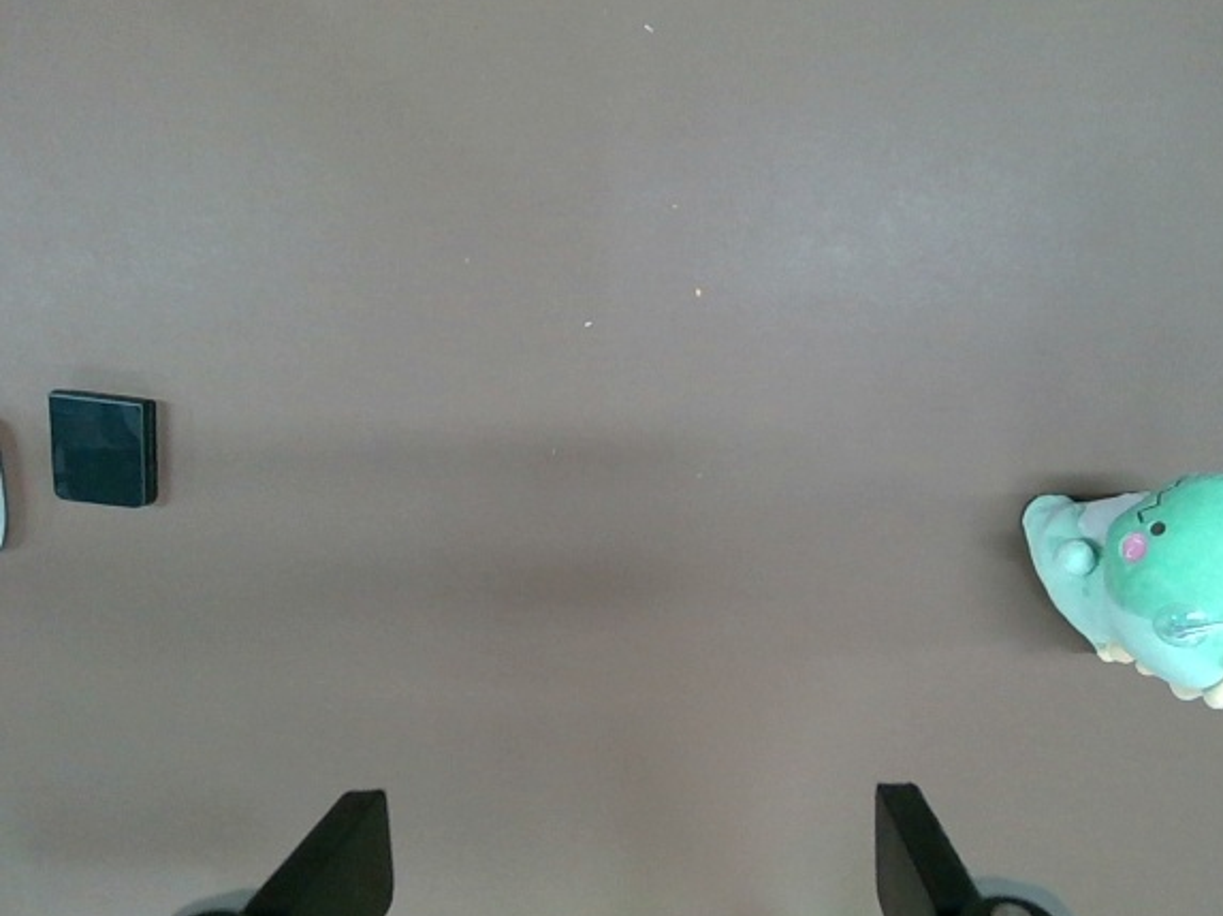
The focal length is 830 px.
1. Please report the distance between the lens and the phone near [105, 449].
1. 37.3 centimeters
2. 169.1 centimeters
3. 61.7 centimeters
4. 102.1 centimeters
3. 61.7 centimeters
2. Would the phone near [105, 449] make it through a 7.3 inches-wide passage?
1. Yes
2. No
1. Yes
